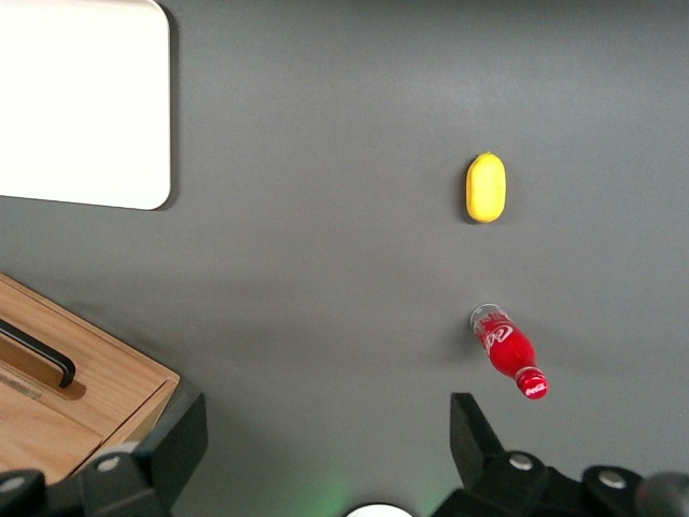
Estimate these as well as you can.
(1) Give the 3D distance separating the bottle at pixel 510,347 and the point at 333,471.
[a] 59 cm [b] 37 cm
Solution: [b] 37 cm
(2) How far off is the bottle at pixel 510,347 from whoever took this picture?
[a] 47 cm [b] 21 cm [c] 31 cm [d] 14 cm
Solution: [a] 47 cm
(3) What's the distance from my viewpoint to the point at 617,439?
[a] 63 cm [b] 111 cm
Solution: [a] 63 cm
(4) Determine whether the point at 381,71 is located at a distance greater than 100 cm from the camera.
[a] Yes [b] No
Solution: [b] No
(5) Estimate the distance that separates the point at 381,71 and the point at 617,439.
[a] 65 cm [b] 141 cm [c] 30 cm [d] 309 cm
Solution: [a] 65 cm
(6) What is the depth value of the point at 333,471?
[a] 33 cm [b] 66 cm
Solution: [b] 66 cm
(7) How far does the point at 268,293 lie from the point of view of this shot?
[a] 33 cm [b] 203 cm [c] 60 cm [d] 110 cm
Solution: [c] 60 cm
